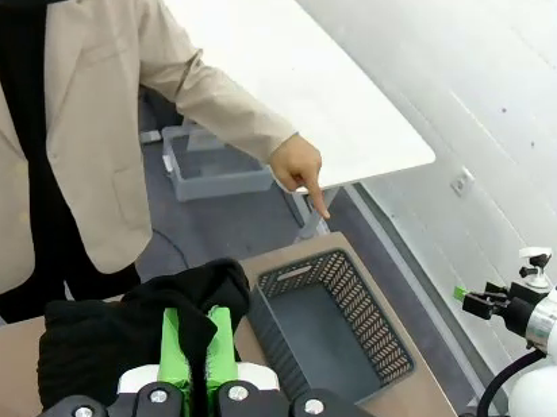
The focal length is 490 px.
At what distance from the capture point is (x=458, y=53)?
1.87 m

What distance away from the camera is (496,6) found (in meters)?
1.64

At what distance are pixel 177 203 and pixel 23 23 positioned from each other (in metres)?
1.73

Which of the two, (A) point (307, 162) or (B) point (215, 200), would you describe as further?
(B) point (215, 200)

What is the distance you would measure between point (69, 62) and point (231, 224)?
1683 mm

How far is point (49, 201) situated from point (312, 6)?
222.1 centimetres

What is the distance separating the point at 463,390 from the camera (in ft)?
6.72

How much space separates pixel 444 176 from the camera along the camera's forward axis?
6.919ft

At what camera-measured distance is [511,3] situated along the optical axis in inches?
62.41

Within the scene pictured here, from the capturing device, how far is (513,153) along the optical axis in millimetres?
1767

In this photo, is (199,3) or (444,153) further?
(444,153)

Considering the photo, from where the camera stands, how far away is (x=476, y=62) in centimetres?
180.4

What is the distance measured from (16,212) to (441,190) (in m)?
1.85

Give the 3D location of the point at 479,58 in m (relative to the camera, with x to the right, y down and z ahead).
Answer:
(0.812, -0.589, 1.789)

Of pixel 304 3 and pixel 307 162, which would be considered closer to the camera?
pixel 307 162

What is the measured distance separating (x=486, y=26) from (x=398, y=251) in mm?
1193

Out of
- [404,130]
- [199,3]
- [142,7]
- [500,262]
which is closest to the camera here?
[142,7]

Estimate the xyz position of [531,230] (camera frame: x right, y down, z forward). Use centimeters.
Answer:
(100.3, 8.6, 176.0)

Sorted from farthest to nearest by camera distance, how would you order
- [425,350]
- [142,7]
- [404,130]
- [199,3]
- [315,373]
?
[425,350]
[199,3]
[404,130]
[315,373]
[142,7]

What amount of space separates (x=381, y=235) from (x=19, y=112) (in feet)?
6.87

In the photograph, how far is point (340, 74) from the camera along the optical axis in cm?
167.9

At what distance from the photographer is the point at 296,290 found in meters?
1.06

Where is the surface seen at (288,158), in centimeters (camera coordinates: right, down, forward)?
(1.8, -8.4, 82.0)
